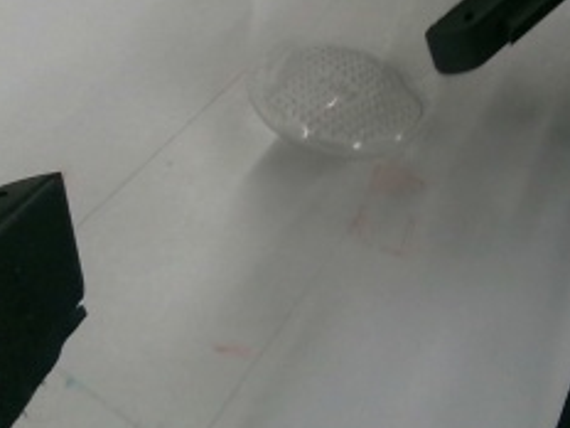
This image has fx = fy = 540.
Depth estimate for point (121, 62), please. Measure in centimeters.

Around 28cm

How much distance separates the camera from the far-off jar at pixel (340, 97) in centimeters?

Around 27cm

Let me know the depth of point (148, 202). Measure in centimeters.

Around 23cm

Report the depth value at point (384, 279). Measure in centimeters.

Around 22cm

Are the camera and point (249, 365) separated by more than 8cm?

Yes

